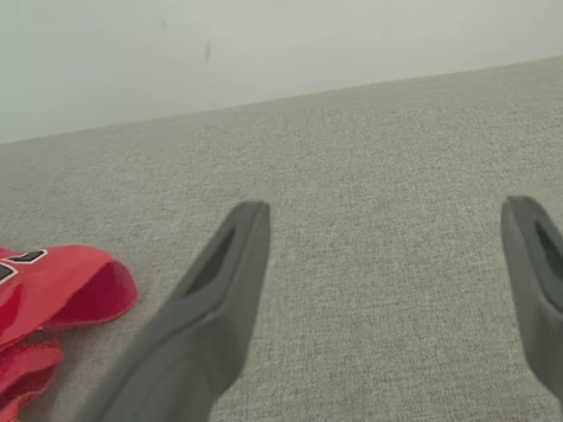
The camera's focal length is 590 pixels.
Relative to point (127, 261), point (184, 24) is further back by 30 cm.
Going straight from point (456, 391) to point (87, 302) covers 15 cm.
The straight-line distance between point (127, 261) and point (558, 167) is 21 cm.
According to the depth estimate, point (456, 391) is 19 cm from the camera.
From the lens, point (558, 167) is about 27 cm away.
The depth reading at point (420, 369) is 20 cm.
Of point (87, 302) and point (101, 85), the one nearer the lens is point (87, 302).
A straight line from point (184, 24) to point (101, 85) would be 11 cm long.
